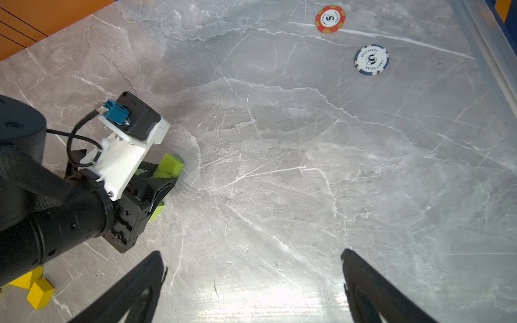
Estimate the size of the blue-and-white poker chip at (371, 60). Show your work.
Actual span ≈ 4.1 cm
Endpoints: (371, 44), (371, 75)
Apparent span = 75 − 44 = 31 px
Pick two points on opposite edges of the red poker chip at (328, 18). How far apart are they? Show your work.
Actual span ≈ 4.0 cm
Endpoints: (315, 17), (344, 21)
Apparent span = √((344 − 315)² + (21 − 17)²) = 29 px
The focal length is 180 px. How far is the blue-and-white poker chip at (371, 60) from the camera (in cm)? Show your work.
Distance from the camera = focal length × actual span / apparent span = 180 × 4.1 / 31 = 23.8 cm
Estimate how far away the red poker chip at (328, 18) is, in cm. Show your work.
Distance from the camera = focal length × actual span / apparent span = 180 × 4.0 / 29 = 24.8 cm
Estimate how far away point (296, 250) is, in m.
0.23
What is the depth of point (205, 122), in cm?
29.2
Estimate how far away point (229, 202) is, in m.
0.26
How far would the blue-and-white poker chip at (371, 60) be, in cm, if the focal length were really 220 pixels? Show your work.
Distance from the camera = focal length × actual span / apparent span = 220 × 4.1 / 31 = 29.1 cm
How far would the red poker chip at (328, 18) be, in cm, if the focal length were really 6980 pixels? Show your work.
Distance from the camera = focal length × actual span / apparent span = 6980 × 4.0 / 29 = 962.8 cm
